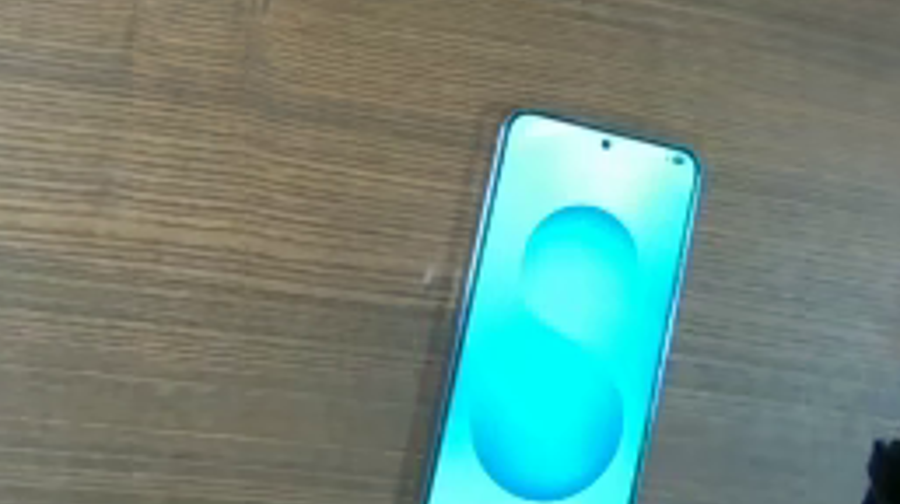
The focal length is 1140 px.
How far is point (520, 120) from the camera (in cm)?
36.5
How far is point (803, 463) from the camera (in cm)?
39.1
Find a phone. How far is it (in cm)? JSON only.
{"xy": [593, 187], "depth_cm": 36.8}
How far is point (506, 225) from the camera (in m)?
0.36
